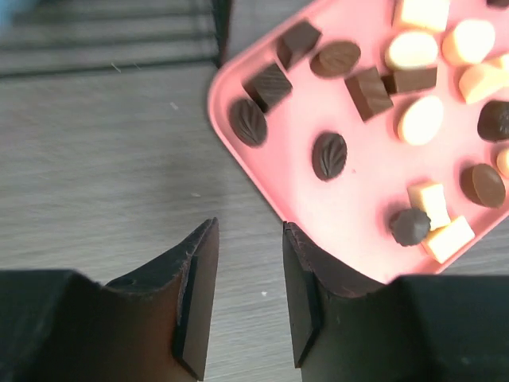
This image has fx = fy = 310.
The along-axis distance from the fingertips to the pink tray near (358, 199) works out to 6.9 cm.
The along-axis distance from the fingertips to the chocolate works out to 7.9 cm.
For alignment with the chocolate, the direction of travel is right.
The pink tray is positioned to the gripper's right.
